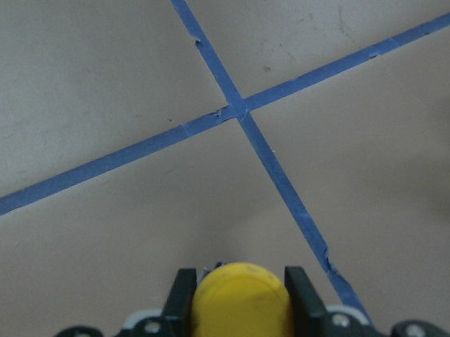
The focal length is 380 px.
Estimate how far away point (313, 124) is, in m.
0.254
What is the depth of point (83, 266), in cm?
20.9
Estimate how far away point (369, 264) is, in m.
0.224
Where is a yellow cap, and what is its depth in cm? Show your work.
Location: (240, 313)
Edge pixels: (192, 306), (289, 306)
Size in pixels = 289 − 192 = 97 px
Actual size ≈ 3.5 cm
Distance = focal length × actual size / size in pixels = 380 × 3.5 / 97 = 13.7 cm
